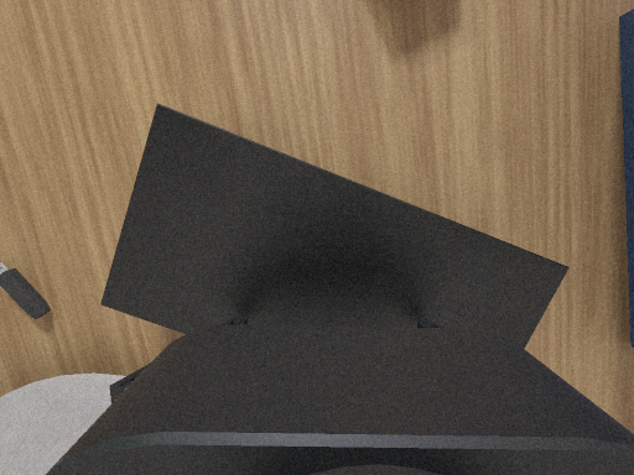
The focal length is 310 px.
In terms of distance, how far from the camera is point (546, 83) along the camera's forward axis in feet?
0.63

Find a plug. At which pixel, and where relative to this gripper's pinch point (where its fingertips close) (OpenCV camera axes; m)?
[22,292], offset (-0.205, -0.006, 0.052)

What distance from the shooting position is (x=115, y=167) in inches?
7.88

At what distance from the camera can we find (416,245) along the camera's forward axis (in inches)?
6.00

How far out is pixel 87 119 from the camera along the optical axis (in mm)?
195

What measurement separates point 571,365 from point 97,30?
1.283 feet

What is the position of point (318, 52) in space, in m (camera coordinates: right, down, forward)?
(0.001, -0.114, 0.188)

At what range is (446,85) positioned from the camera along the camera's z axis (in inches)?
7.56

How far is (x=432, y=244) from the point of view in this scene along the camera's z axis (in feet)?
0.50

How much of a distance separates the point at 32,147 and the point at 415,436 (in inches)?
10.40

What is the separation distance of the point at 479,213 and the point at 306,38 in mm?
157

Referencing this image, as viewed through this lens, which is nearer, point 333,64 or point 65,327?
point 333,64

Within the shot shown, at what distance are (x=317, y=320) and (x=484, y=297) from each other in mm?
87

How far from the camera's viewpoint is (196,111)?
0.19 meters

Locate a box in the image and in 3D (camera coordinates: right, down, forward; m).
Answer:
(303, 246), at (-0.006, 0.005, 0.152)

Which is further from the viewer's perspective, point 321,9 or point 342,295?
point 321,9

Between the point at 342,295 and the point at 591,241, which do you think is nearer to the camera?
the point at 342,295

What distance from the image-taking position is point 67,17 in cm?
18.5

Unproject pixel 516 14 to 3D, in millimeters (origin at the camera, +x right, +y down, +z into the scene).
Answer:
(121, -135, 185)
